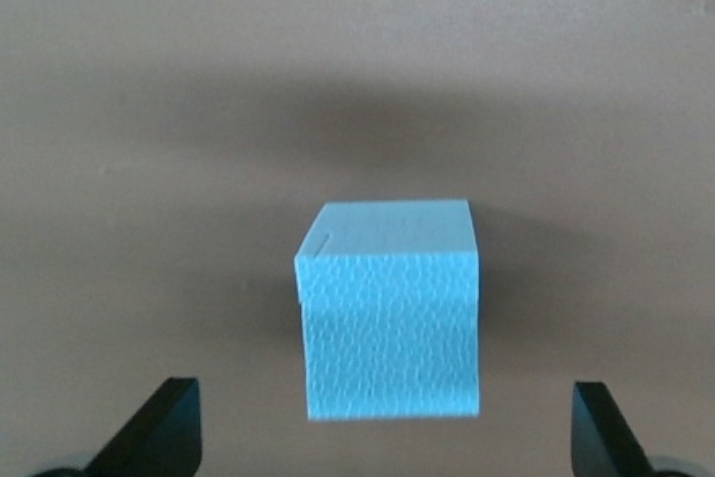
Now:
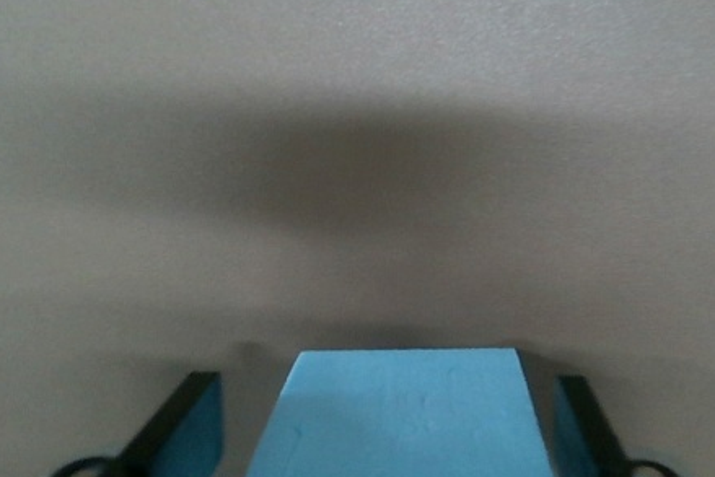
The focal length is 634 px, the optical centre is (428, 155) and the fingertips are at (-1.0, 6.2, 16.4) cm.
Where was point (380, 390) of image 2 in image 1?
[377, 219]
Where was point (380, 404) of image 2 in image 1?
[377, 226]
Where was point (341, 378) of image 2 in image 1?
[352, 215]
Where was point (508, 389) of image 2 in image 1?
[458, 217]
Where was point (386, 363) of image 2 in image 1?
[382, 207]
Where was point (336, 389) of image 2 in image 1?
[348, 220]
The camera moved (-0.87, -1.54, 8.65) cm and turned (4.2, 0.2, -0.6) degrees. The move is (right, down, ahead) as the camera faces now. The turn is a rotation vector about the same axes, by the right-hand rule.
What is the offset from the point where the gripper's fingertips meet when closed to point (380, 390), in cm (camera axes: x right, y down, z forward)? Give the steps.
In image 1: (377, 219)
Lens distortion: small
Corrected for the turn = (377, 219) rotated by (-4.2, -0.2, 0.6) degrees = (373, 266)
Shift in y = 266 - 390 = -124 px
Pixels from centre = 266 - 155 = 111 px
Depth = (focal length · move down - pixels from centre · move ahead) / shift = (634 · (-1.54) - 111 · 8.65) / (-124) = (-976.36 - 960.15) / (-124) = -1936.51 / (-124) = 15.6 cm
Right of the camera = (x - centre x) · depth / focal length = (380 - 428) · 15.6 / 634 = -1.2 cm
Down from the camera = (y - centre y) · depth / focal length = (390 - 155) · 15.6 / 634 = 5.8 cm
Offset = (right, down, depth) - fingertips = (-1.2, 5.8, 15.6) - (-1.0, 6.2, 16.4) = (-0.2, -0.4, -0.8) cm
Between the fingers? yes
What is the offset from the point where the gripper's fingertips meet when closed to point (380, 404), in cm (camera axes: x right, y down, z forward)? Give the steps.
In image 1: (377, 226)
Lens distortion: small
Corrected for the turn = (377, 226) rotated by (-4.2, -0.2, 0.6) degrees = (373, 273)
Shift in y = 273 - 404 = -131 px
Pixels from centre = 273 - 155 = 118 px
Depth = (focal length · move down - pixels from centre · move ahead) / shift = (634 · (-1.54) - 118 · 8.65) / (-131) = (-976.36 - 1020.7) / (-131) = -1997.06 / (-131) = 15.2 cm
Right of the camera = (x - centre x) · depth / focal length = (380 - 428) · 15.2 / 634 = -1.2 cm
Down from the camera = (y - centre y) · depth / focal length = (404 - 155) · 15.2 / 634 = 6.0 cm
Offset = (right, down, depth) - fingertips = (-1.2, 6.0, 15.2) - (-1.0, 6.2, 16.4) = (-0.2, -0.2, -1.2) cm
Between the fingers? yes
